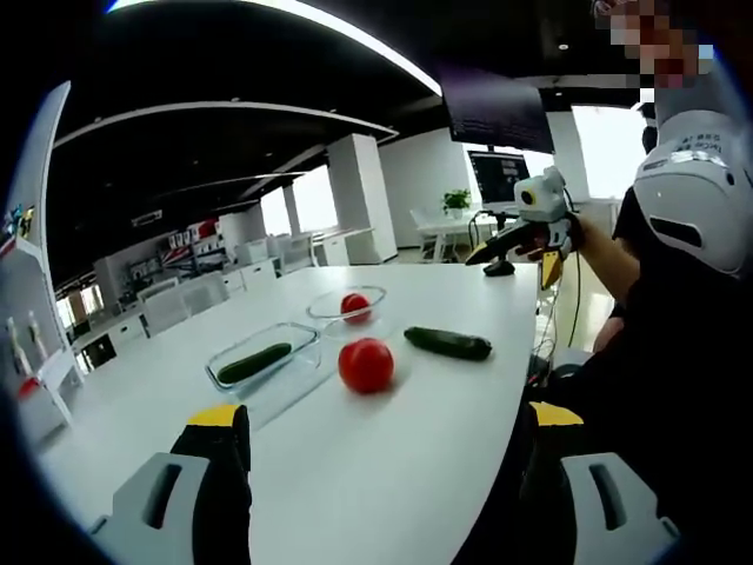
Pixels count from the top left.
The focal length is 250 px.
Checking: how far is the white table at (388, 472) from the monitor at (494, 177)?
1: 69.8 centimetres
2: 99.3 centimetres
2

need width of the loose red tomato
1: 7.1 centimetres
2: 14.1 centimetres
1

How far is the loose red tomato at (366, 366) from the potted plant at (458, 200)?
1: 276.4 centimetres
2: 109.7 centimetres
3: 174.1 centimetres
1

Is the loose red tomato nearer the camera than the loose dark green cucumber, or is it the reverse?
1: the loose red tomato
2: the loose dark green cucumber
1

